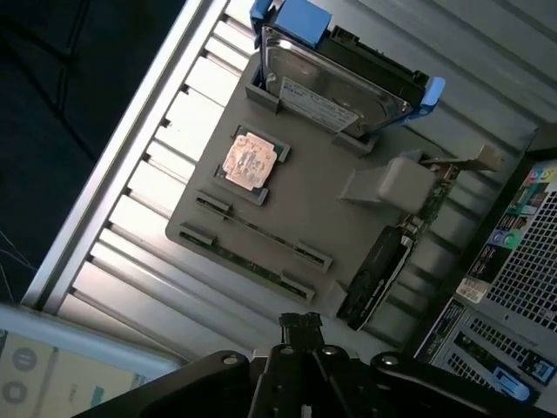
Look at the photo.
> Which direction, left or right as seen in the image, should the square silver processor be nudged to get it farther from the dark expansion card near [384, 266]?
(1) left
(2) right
1
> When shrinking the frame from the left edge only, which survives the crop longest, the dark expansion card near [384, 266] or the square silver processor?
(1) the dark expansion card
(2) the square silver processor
1
